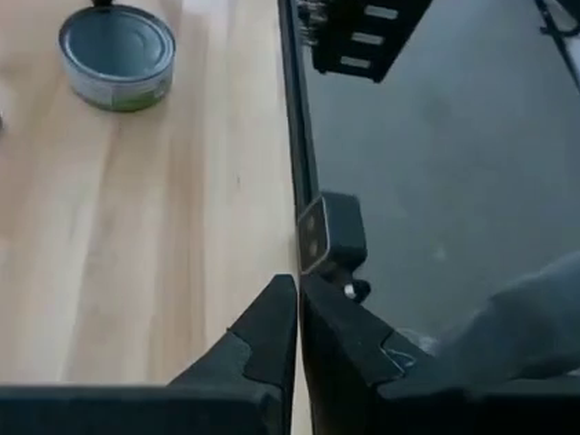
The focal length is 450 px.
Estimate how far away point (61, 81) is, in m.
0.340
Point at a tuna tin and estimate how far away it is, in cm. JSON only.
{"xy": [117, 40], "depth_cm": 34.0}
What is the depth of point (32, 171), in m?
0.297
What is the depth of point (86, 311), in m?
0.261
